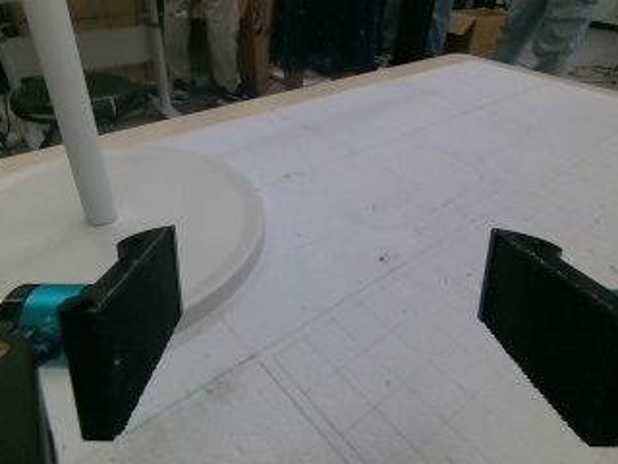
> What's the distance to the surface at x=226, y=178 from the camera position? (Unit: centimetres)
31.4cm
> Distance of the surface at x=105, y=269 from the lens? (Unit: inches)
8.9in
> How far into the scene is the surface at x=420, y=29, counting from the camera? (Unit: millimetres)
1349mm
